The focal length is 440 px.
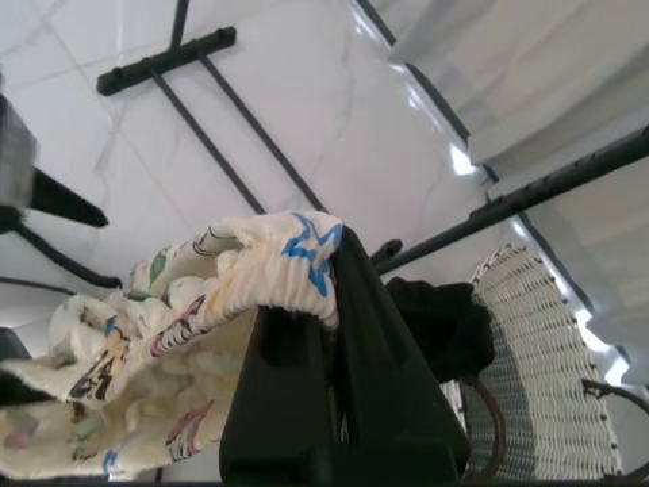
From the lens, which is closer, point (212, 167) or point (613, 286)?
point (212, 167)

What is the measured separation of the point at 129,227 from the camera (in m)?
0.903

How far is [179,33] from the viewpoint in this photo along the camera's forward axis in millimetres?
978

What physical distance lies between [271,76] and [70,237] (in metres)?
0.683

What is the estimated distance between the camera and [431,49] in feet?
4.476

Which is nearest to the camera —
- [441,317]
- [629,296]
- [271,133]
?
[441,317]

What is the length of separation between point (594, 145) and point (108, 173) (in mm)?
1151

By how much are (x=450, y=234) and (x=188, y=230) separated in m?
0.556

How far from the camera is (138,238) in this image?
0.905m

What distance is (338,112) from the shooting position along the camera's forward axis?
1264mm

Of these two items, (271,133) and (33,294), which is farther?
(271,133)

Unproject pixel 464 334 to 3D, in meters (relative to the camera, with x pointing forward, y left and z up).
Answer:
(0.548, -0.167, -0.110)

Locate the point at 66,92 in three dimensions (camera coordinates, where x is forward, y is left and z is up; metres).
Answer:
(0.928, 0.582, 0.342)

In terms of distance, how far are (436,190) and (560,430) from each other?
743mm

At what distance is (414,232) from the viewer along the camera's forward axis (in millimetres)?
1251

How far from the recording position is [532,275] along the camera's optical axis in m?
0.771

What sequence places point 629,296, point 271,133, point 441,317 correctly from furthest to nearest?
point 629,296
point 271,133
point 441,317

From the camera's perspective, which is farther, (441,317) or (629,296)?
(629,296)

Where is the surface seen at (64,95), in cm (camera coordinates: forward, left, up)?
(92.3, 58.5, 33.4)

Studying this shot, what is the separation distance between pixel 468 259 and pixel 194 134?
2.745 ft

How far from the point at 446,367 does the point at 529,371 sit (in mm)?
351

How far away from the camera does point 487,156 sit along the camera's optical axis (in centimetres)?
136.1

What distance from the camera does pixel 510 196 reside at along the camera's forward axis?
65.8 cm
